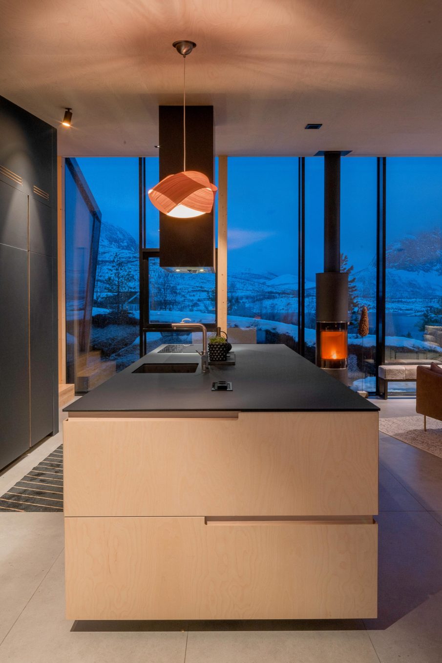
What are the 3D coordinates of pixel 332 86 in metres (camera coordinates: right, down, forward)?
(0.88, -1.94, 3.68)

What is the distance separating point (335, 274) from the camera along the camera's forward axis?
18.0 feet

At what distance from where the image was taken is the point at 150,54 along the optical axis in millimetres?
3166

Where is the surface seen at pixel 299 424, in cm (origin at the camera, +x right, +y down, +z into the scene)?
(29, 35, 173)

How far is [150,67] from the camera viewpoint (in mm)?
3354

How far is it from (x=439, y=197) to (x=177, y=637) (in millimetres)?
6192

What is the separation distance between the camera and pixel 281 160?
628 centimetres

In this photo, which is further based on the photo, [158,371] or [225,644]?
[158,371]

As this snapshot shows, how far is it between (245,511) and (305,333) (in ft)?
15.4

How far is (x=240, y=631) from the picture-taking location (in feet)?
5.90

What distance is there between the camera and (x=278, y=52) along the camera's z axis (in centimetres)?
313

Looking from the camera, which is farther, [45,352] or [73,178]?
[73,178]

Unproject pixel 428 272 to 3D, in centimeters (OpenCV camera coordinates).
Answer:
(279, -80, 625)

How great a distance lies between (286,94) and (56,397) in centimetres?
342

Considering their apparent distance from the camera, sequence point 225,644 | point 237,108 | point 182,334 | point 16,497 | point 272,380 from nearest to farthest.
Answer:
point 225,644
point 272,380
point 16,497
point 237,108
point 182,334

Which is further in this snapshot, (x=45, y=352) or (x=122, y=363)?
(x=122, y=363)

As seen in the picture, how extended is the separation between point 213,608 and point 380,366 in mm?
4949

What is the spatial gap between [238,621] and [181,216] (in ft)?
7.97

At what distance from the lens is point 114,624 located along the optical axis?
1.85 meters

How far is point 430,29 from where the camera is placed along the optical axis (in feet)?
9.48

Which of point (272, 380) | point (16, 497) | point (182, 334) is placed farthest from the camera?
point (182, 334)

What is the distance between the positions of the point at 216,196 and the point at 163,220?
7.39 feet

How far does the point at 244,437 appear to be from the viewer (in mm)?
1736
